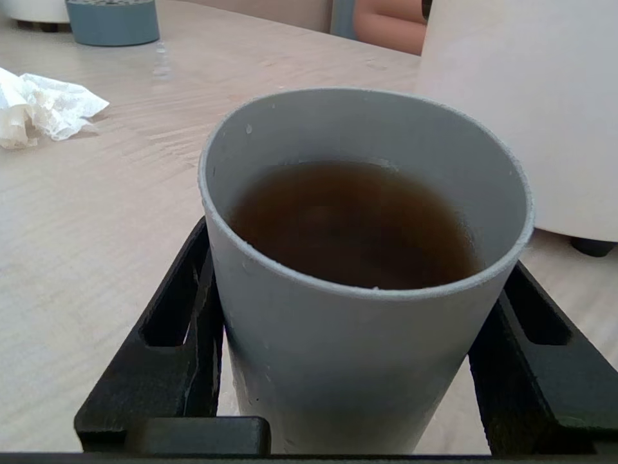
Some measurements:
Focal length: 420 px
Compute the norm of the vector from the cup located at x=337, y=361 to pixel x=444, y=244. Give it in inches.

2.1 in

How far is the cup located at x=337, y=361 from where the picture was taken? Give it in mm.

69 mm

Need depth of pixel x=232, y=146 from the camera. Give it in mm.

94 mm

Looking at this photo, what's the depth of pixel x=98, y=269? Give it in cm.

22.1 cm

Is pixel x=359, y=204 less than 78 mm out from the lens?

no

